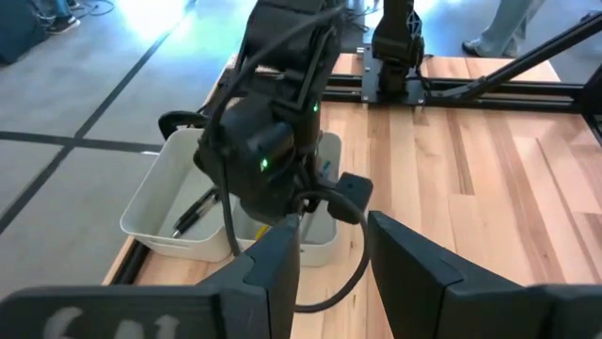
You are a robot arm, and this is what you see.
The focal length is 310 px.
Question: Fingertips: closer than 0.92 meters to the black pen at <193, 216>? Answer yes or no.
Answer: yes

